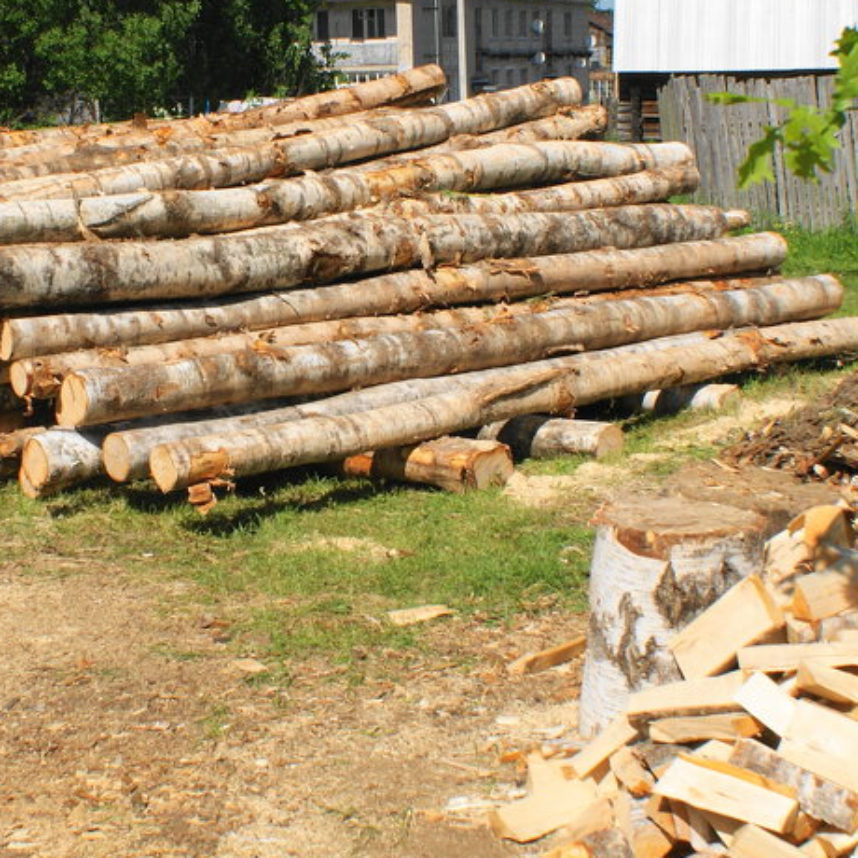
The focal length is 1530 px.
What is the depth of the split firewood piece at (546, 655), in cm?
622.7
